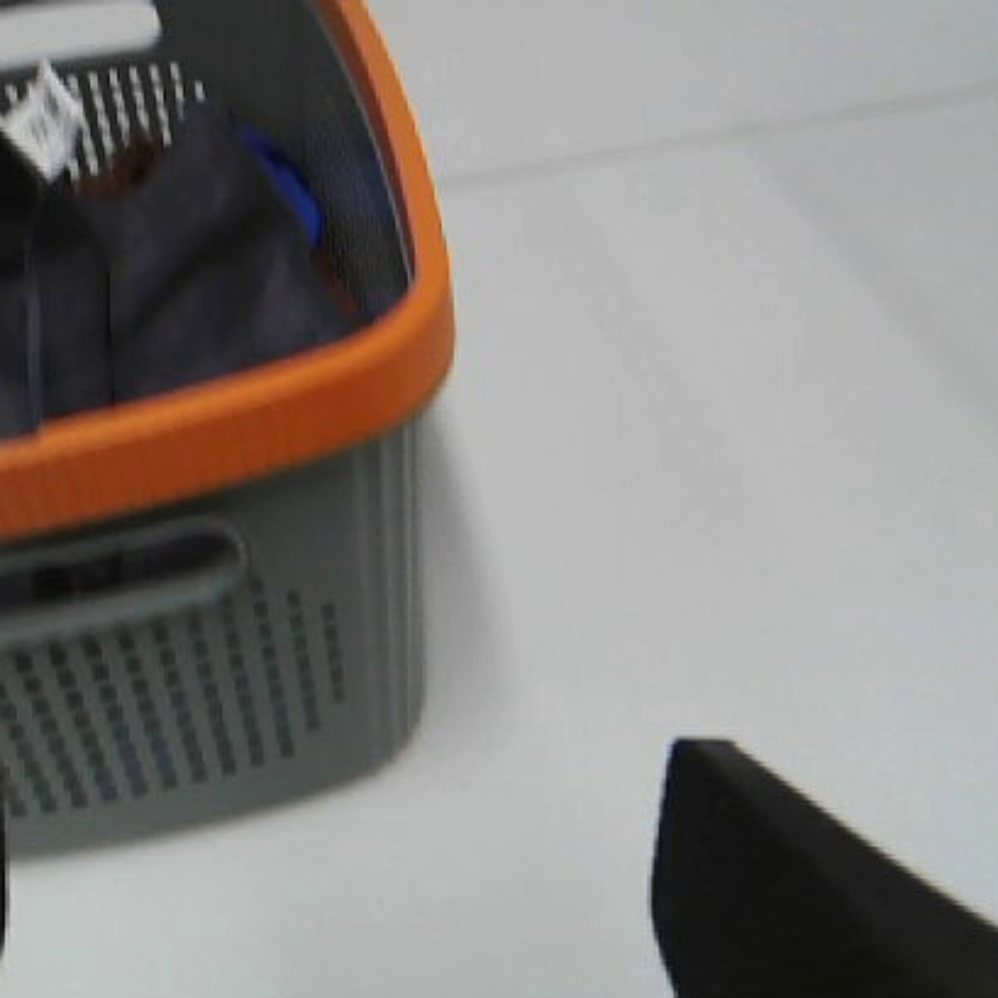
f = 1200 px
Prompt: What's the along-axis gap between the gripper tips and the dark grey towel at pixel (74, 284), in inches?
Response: 16.5 inches

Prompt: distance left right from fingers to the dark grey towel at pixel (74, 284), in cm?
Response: left 10.2 centimetres

